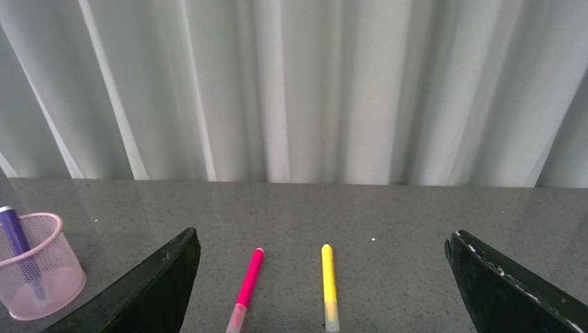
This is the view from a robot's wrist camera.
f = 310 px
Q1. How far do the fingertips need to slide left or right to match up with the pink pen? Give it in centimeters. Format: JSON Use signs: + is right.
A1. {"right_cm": -7.6}

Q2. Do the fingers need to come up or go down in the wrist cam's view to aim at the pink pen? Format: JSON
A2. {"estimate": "down"}

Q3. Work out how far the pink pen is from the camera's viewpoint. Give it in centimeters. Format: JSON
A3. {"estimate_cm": 35.5}

